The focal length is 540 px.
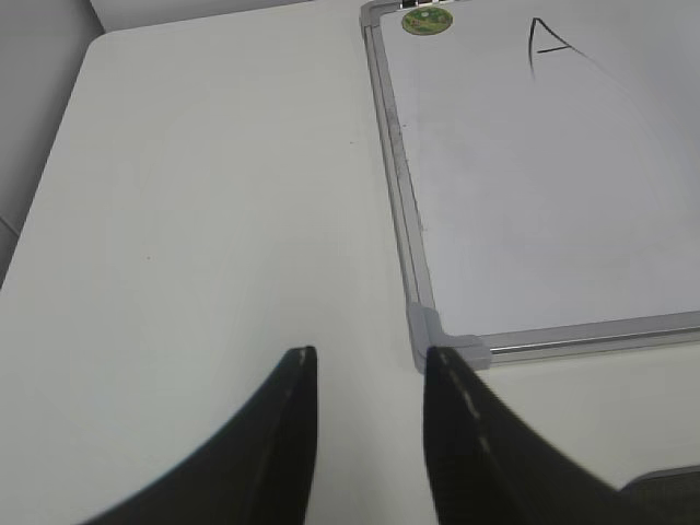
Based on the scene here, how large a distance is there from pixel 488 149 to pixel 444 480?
0.414 m

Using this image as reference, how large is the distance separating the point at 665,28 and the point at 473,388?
1.976 feet

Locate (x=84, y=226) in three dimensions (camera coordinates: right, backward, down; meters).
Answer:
(-0.233, -0.476, -0.016)

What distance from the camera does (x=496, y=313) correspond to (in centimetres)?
38.2

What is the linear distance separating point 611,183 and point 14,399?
48.1 cm

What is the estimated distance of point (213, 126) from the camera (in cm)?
54.2

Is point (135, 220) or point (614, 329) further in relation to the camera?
point (135, 220)

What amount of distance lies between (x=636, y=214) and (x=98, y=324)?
422mm

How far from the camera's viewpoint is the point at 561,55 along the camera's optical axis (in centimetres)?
54.7

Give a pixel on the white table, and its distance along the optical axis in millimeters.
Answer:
[218,196], 483 millimeters

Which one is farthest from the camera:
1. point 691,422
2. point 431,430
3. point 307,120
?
point 307,120

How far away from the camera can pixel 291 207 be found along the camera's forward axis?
46.7cm

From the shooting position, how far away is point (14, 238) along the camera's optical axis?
0.505 m

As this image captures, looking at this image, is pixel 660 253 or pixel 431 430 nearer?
pixel 431 430

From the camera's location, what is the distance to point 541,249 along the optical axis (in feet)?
1.345

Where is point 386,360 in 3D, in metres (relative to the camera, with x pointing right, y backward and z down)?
(0.025, -0.374, 0.080)

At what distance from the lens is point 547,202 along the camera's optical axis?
43.6cm

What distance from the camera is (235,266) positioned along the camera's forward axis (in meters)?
0.434
